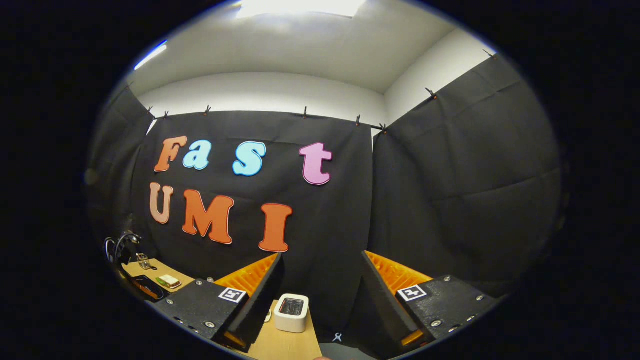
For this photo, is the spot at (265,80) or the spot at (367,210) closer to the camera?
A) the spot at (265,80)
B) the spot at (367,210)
B) the spot at (367,210)
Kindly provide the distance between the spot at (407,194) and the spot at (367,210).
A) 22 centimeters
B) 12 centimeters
A) 22 centimeters
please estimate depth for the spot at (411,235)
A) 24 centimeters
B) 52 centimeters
B) 52 centimeters
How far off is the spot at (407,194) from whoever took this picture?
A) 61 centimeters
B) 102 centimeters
A) 61 centimeters
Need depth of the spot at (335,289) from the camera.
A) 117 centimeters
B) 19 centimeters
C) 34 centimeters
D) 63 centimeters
D) 63 centimeters
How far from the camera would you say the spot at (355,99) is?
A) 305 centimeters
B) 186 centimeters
B) 186 centimeters
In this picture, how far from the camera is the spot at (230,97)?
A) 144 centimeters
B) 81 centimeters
A) 144 centimeters
